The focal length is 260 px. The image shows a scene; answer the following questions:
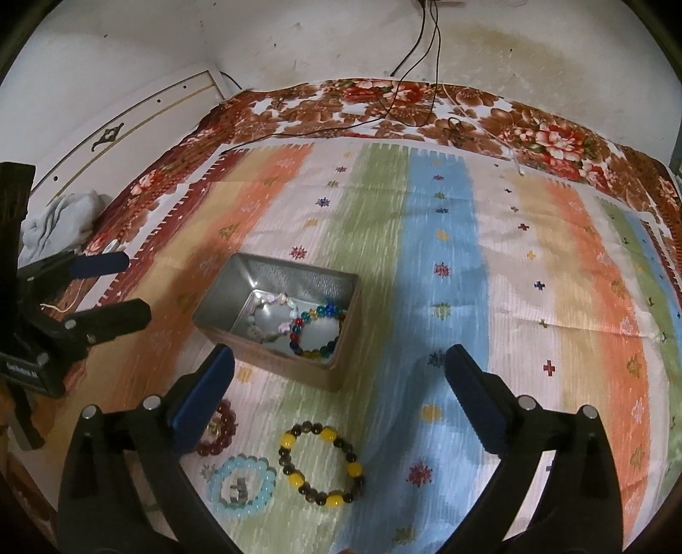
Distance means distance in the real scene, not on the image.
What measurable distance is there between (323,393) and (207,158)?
66.9 centimetres

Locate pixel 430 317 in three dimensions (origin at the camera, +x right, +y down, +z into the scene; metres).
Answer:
(0.097, 0.045, 0.270)

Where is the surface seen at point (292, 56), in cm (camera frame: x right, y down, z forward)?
(-19.4, -86.3, 75.0)

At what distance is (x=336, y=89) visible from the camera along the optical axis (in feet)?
2.51

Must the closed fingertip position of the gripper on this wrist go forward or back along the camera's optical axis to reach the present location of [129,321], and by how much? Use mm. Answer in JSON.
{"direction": "back", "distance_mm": 29}

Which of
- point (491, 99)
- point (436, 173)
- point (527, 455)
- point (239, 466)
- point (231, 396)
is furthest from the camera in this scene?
point (491, 99)

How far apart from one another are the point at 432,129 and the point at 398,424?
2.230 feet

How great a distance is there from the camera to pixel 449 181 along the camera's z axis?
0.43 metres

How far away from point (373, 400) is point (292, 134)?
0.66m

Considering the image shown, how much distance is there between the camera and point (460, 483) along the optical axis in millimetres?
152

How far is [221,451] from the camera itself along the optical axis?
0.631 ft

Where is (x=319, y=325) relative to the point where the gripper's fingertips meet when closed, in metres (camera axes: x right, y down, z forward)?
(-0.025, 0.018, 0.150)

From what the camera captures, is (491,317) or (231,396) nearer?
(231,396)

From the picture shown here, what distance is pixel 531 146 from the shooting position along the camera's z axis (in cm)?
53.0

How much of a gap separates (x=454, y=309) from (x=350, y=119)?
609mm

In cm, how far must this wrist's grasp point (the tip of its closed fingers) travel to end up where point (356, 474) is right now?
14.1

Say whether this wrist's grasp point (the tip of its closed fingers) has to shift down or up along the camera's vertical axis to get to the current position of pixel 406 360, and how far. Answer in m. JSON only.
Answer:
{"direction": "down", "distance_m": 0.048}

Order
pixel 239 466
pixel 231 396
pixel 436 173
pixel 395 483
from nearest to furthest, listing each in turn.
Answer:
1. pixel 395 483
2. pixel 239 466
3. pixel 231 396
4. pixel 436 173

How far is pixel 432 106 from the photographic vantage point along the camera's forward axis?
649mm

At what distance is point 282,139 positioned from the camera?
1.989 ft

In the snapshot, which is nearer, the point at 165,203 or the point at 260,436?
the point at 260,436

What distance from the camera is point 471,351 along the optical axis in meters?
0.24

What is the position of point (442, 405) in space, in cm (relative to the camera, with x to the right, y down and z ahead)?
(9.1, 11.7, 20.2)

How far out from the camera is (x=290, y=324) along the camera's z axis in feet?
0.93

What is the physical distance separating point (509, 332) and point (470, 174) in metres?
0.34

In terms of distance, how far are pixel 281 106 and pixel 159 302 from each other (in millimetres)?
750

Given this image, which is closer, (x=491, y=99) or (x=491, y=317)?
(x=491, y=317)
